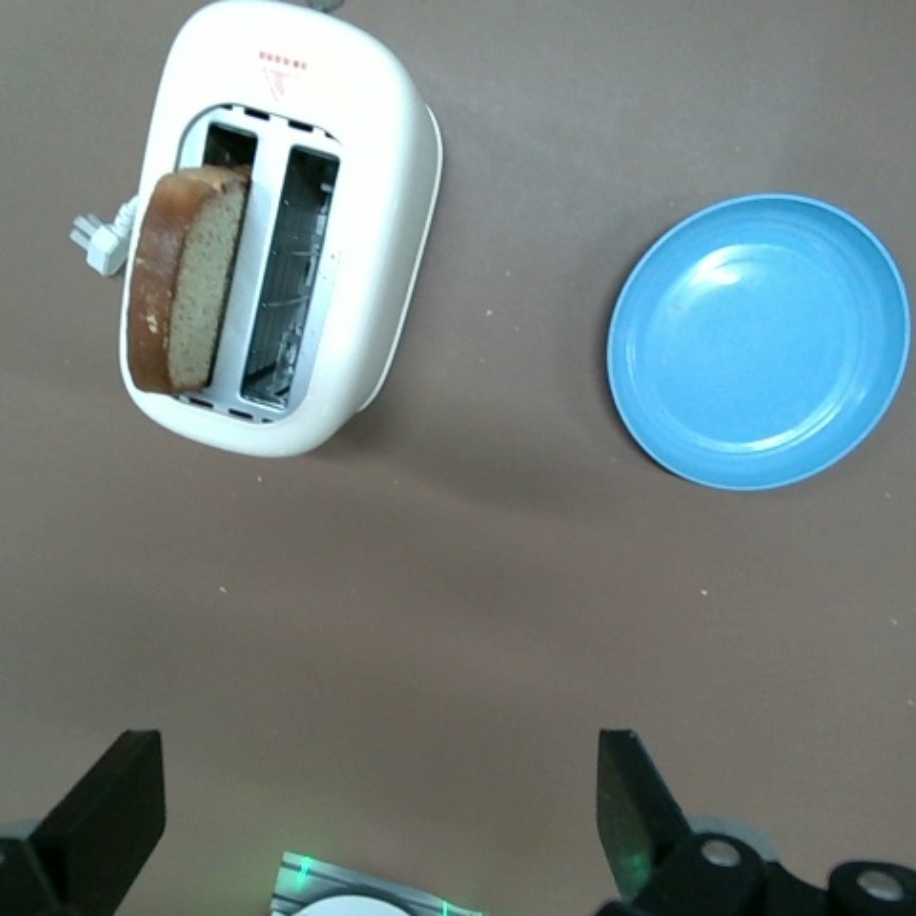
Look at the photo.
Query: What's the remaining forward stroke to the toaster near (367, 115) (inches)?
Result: 7.9 inches.
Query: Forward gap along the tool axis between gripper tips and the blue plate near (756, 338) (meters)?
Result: 0.355 meters.
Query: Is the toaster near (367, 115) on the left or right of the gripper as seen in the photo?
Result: Left.
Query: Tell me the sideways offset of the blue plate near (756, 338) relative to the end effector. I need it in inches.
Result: 9.2 inches right.
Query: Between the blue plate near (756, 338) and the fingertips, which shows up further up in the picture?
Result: The blue plate near (756, 338).
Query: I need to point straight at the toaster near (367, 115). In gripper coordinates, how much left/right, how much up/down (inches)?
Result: 0.8 inches left, 8.3 inches up.
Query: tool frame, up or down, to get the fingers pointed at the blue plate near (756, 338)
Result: Up.
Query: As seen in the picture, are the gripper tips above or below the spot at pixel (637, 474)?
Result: Below.
